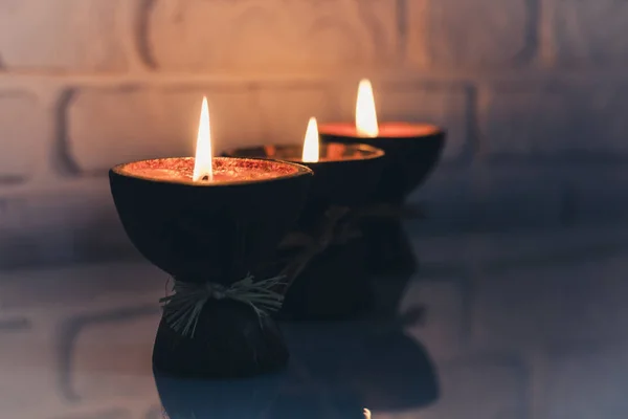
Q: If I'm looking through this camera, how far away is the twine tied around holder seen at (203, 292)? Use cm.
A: Looks like 78.3 cm.
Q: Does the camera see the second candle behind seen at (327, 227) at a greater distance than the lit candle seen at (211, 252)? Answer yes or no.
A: Yes.
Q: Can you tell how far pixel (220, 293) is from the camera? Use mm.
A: It's about 782 mm away.
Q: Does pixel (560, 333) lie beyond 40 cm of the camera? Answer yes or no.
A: Yes.
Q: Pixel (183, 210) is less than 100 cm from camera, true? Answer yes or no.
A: Yes.
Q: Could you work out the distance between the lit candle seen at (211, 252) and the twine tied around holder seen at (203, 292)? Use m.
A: My estimate is 0.036 m.
